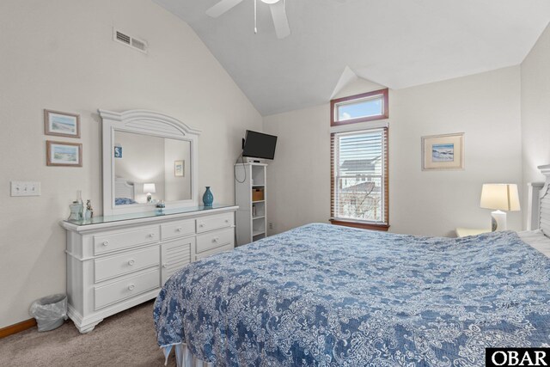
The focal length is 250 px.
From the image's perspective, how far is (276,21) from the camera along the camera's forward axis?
219 cm

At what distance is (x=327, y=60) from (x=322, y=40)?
31 cm

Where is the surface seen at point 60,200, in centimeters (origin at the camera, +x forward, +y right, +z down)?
(238, -207, 17)

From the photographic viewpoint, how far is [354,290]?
48.7 inches

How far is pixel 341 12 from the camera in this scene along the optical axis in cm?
287

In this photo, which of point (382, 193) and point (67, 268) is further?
point (382, 193)

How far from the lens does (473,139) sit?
304cm

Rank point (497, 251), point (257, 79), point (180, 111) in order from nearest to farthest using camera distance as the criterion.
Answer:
point (497, 251)
point (180, 111)
point (257, 79)

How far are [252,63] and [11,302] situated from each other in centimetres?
392

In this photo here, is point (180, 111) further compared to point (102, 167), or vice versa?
point (180, 111)

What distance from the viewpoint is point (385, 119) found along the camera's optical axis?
362 cm

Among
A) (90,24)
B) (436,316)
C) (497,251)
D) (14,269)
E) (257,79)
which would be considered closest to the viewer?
(436,316)

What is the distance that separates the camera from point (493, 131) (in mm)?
2932

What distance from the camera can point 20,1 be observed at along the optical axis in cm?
217

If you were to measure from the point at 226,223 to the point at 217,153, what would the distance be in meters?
1.24

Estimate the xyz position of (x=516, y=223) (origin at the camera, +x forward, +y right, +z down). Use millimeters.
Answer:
(2877, 2811, 471)

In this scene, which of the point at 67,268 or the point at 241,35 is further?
the point at 241,35

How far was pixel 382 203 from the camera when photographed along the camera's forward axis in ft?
12.2

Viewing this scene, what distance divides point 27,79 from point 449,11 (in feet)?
13.3

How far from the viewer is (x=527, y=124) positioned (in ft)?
8.58

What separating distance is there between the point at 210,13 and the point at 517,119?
350 centimetres

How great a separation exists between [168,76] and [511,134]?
4.29m

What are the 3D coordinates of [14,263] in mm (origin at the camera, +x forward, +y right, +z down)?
(2135, -2257, 691)
